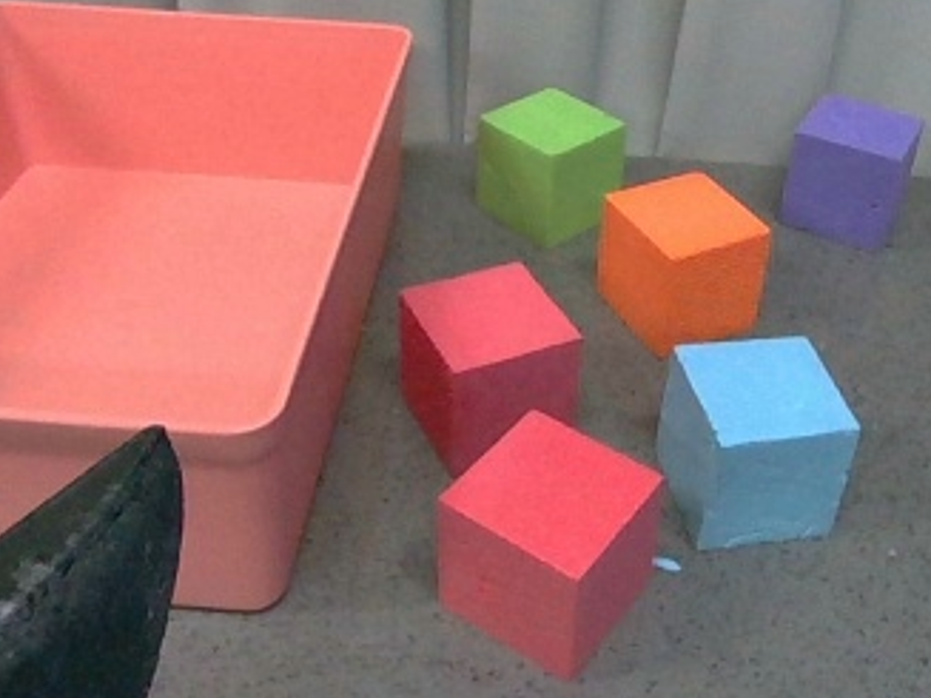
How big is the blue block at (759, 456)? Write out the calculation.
Real span ≈ 8.2 cm
Opposite edges: (747, 339), (768, 540)
Span in pixels = √((768 - 747)² + (540 - 339)²) = 202 px
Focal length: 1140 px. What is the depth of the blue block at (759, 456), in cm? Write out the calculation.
Distance = focal length · real span / span in pixels = 1140 · 8.2 / 202 = 46.3 cm
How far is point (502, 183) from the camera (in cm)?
64.8
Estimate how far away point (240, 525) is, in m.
0.386
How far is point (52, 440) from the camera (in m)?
0.362
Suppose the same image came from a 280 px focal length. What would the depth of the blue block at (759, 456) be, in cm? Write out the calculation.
Distance = focal length · real span / span in pixels = 280 · 8.2 / 202 = 11.4 cm
